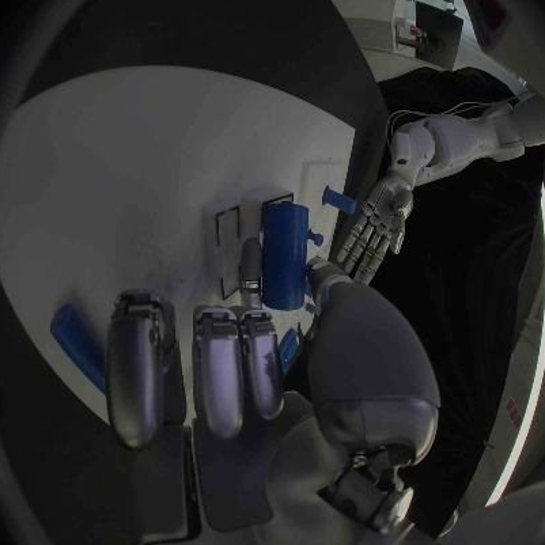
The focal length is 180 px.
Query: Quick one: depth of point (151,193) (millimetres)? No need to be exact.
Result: about 77 millimetres
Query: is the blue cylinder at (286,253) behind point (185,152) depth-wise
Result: yep
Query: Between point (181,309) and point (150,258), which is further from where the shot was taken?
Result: point (181,309)
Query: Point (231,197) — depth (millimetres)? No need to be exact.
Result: about 120 millimetres
